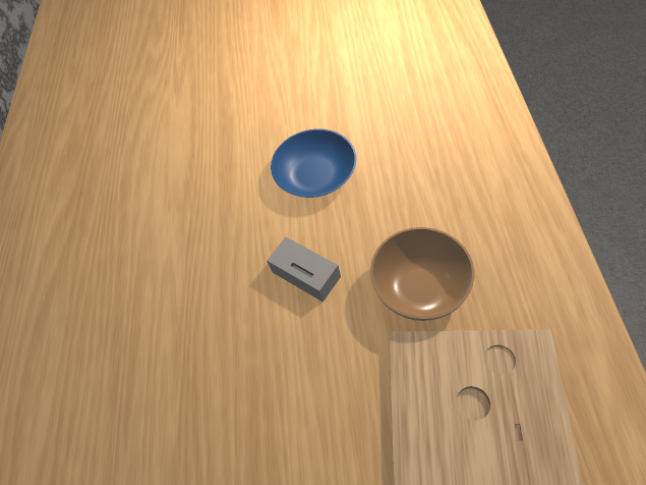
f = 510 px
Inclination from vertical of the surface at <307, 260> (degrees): 90
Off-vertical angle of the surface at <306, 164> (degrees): 90
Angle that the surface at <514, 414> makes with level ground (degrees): 0
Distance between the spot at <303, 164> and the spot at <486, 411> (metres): 0.443
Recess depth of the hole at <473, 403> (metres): 0.010
